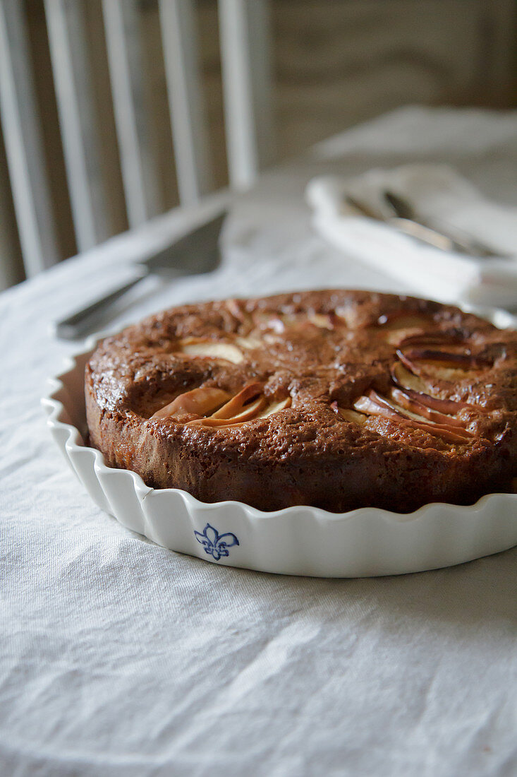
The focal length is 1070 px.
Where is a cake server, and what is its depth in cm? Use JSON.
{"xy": [160, 263], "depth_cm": 78.1}
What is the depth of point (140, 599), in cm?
47.5
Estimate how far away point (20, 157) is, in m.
1.03
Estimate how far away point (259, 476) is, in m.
0.47
